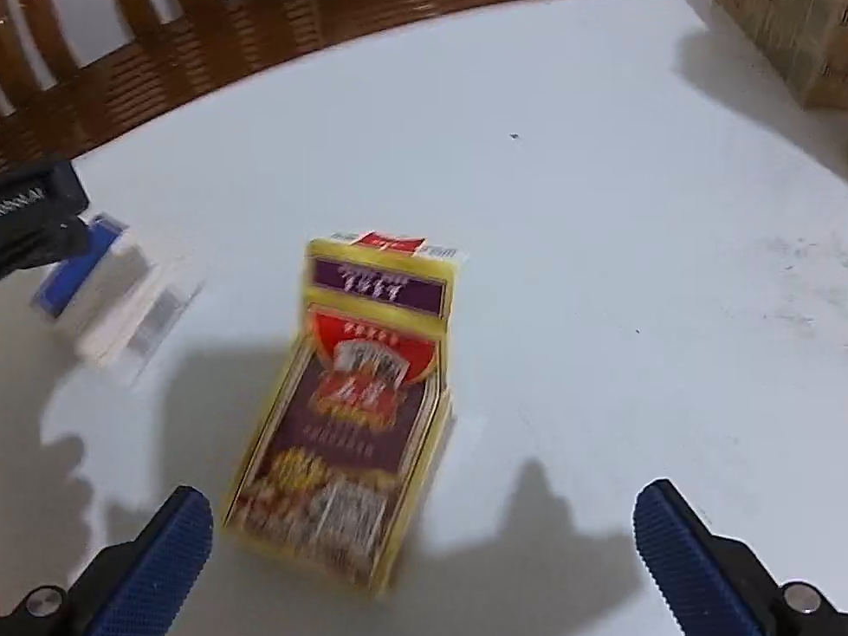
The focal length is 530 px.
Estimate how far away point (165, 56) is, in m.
0.794
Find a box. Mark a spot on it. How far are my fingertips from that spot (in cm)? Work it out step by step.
Where the fingertips would meet: pixel (432, 489), depth: about 12.9 cm
Box: pixel (348, 437), depth: about 15.8 cm
Forward = object depth - fingertip depth = 15.8 - 12.9 = 2.9 cm
Right of the fingertips: about -2.5 cm
Down from the fingertips: about -0.8 cm
Distance = sqrt(forward^2 + right^2 + down^2) = sqrt(2.9^2 + (-2.5)^2 + (-0.8)^2) = 3.9 cm
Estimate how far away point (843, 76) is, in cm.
19.3
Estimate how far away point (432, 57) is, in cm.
27.6
